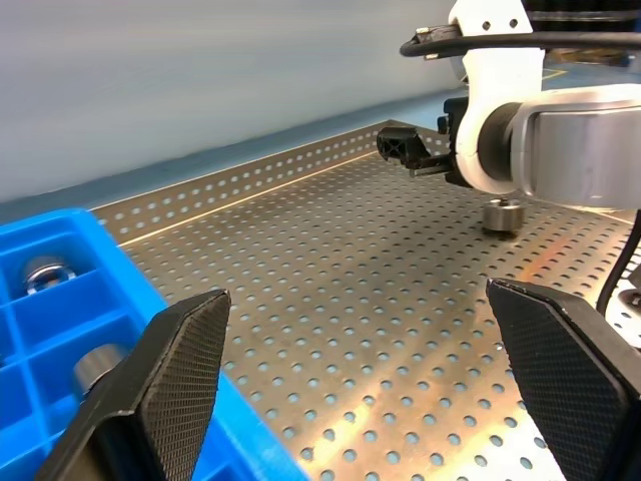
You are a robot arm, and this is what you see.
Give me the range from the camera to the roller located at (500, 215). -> 35.0cm
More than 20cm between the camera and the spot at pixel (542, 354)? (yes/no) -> no
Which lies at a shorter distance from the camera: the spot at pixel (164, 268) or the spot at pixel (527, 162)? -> the spot at pixel (527, 162)
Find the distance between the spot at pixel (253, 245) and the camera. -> 36.1cm
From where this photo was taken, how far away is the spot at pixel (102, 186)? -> 44.6cm
